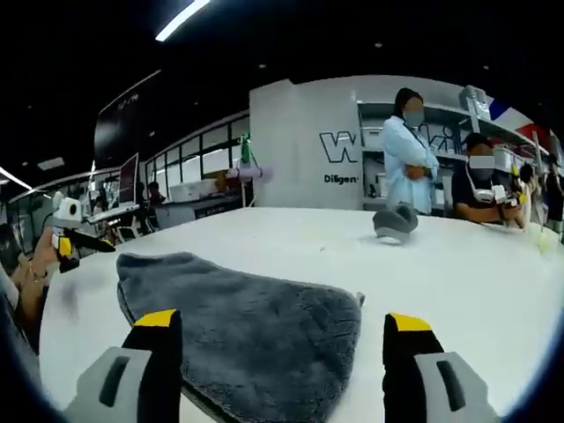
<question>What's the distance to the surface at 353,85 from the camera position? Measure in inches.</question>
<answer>77.7 inches</answer>
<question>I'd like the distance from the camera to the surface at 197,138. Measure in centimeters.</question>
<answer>393.1 centimeters</answer>
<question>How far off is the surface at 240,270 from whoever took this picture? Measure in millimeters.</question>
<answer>352 millimeters</answer>
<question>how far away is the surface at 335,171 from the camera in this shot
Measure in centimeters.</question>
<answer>247.1 centimeters</answer>
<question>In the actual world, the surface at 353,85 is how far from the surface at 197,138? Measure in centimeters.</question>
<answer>372.7 centimeters</answer>
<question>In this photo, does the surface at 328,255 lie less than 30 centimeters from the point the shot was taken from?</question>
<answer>No</answer>
